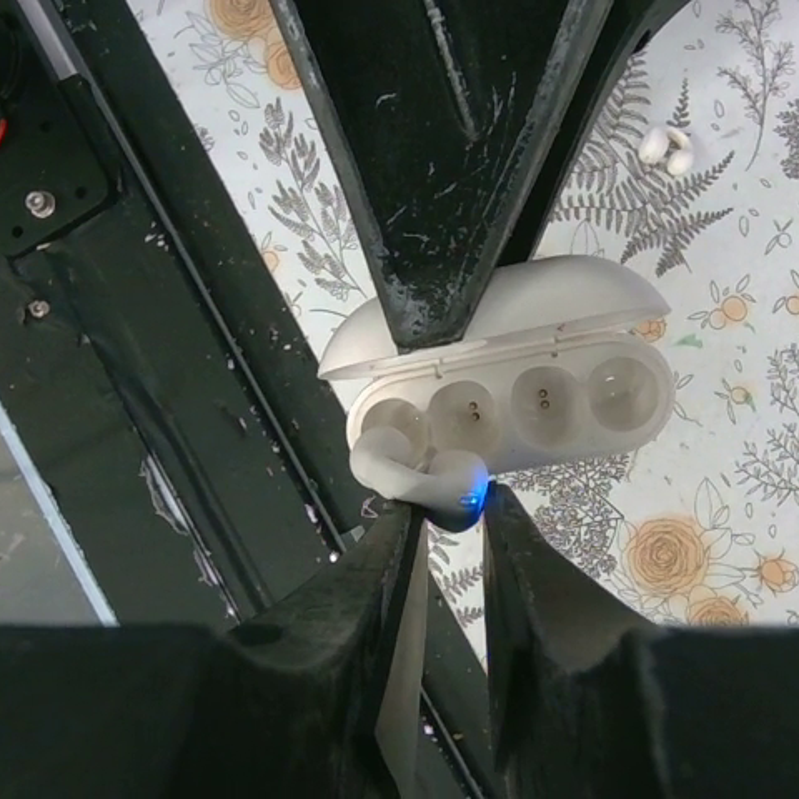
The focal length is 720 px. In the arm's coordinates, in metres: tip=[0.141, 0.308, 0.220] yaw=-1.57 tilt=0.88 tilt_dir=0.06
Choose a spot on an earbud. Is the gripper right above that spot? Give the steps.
Earbud: pixel (448, 486)
Going straight down, the gripper lands at: (454, 496)
Gap right in the image: about 0.001 m
Gap up in the image: about 0.003 m
Image right, in the arm's axes = (cos(yaw), sin(yaw)) = (cos(-1.57), sin(-1.57)) = (0.001, -1.000)
Image up, in the arm's axes = (-sin(yaw), cos(yaw)) = (1.000, 0.001)
Move = gap right * image right + gap up * image up = 0.001 * (0.001, -1.000) + 0.003 * (1.000, 0.001) = (0.003, -0.001) m
Target = tip + move = (0.141, 0.308) + (0.003, -0.001) = (0.144, 0.307) m
Length of the move = sqrt(0.003^2 + (-0.001)^2) = 0.003 m
Lined up (within 0.02 m)? 0.003 < 0.02, so yes
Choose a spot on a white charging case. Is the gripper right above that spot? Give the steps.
White charging case: pixel (546, 392)
Going straight down, the gripper lands at: (454, 496)
Gap right in the image: about 0.019 m
Gap up in the image: about 0.021 m
Image right, in the arm's axes = (cos(yaw), sin(yaw)) = (cos(-1.57), sin(-1.57)) = (0.001, -1.000)
Image up, in the arm's axes = (-sin(yaw), cos(yaw)) = (1.000, 0.001)
Move = gap right * image right + gap up * image up = 0.019 * (0.001, -1.000) + 0.021 * (1.000, 0.001) = (0.021, -0.019) m
Target = tip + move = (0.141, 0.308) + (0.021, -0.019) = (0.162, 0.289) m
Length of the move = sqrt(0.021^2 + (-0.019)^2) = 0.028 m
Lined up (within 0.02 m)? 0.028 >= 0.02, so no
